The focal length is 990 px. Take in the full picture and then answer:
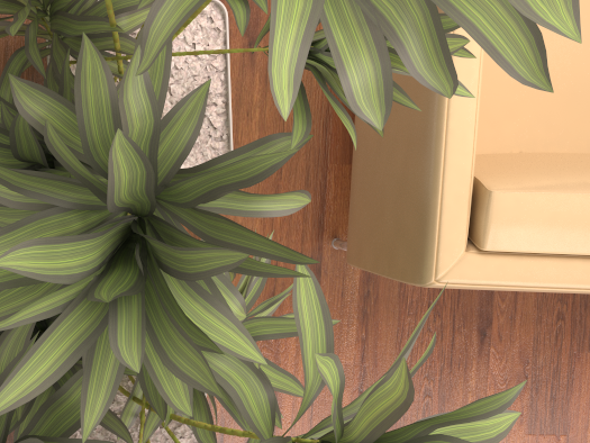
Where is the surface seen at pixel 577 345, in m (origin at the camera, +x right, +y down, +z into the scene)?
(0.80, 0.36, 2.91)

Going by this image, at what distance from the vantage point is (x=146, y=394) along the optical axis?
1.53 meters

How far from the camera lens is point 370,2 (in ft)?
3.80

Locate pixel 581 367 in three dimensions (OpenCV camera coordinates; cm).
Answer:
(82, 42, 291)

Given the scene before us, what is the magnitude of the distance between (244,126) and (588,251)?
1.03 metres

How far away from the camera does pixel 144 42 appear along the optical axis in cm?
118

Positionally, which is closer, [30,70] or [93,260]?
[93,260]

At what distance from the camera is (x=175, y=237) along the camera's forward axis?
1.44 m

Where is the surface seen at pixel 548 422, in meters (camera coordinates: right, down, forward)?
(0.73, 0.58, 2.90)

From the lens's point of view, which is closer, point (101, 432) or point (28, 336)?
point (28, 336)

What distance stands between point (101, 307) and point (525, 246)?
98 cm

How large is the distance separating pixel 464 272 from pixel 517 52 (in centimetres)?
95

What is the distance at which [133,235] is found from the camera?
143 centimetres

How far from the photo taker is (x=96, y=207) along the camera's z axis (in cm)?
150

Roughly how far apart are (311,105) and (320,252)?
1.31ft

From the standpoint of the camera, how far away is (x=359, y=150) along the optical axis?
250 cm

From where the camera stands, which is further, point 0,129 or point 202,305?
point 0,129

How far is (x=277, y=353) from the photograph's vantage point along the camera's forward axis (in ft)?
8.96

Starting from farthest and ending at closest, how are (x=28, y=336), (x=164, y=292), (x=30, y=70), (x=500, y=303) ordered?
1. (x=500, y=303)
2. (x=30, y=70)
3. (x=28, y=336)
4. (x=164, y=292)

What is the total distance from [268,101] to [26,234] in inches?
52.1

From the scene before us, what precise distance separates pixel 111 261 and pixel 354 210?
125 centimetres

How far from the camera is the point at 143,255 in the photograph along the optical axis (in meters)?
1.34

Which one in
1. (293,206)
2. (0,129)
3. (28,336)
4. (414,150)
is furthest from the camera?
(414,150)
